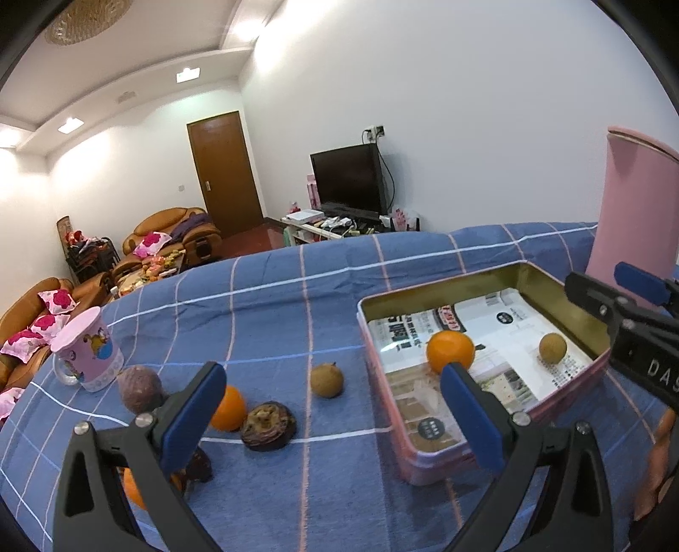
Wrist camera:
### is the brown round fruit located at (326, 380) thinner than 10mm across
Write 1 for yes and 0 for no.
0

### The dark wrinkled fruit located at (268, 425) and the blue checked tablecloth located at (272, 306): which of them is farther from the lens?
the blue checked tablecloth

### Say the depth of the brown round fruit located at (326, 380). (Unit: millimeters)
approx. 189mm

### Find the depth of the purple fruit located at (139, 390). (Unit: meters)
approx. 0.170m

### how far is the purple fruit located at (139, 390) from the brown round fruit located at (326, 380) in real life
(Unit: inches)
approx. 6.6in

